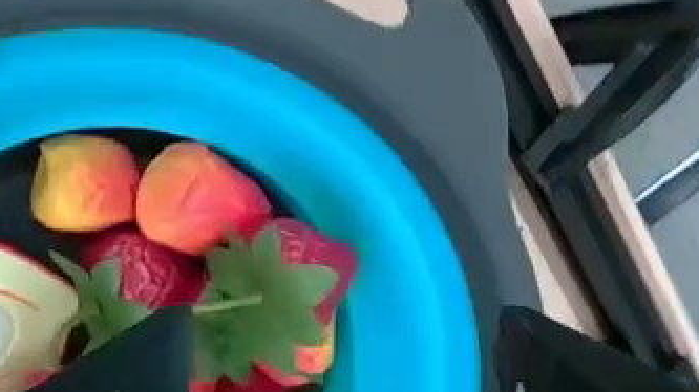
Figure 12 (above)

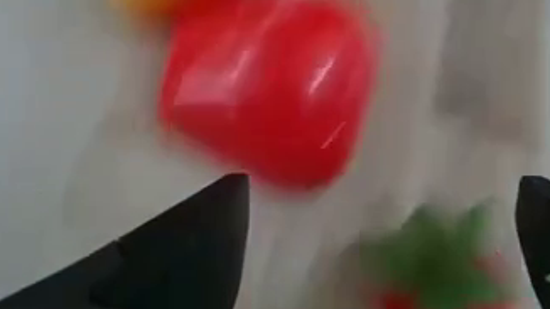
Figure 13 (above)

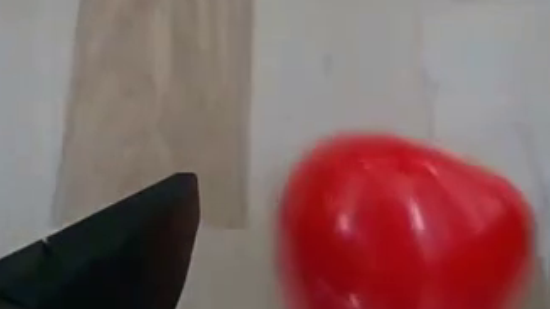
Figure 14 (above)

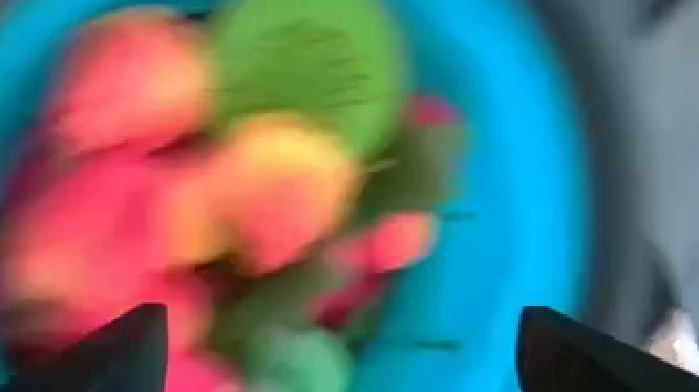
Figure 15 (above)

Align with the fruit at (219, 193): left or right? Left
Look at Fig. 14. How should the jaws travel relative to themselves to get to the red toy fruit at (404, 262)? 3 millimeters to the right, then 11 millimeters down, then 6 millimeters back
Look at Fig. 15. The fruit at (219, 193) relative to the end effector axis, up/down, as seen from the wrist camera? 12 millimeters up
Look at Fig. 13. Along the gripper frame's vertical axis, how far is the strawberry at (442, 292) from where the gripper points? 33 millimeters down
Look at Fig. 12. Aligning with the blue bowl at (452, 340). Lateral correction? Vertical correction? 34 millimeters to the right, then 37 millimeters down
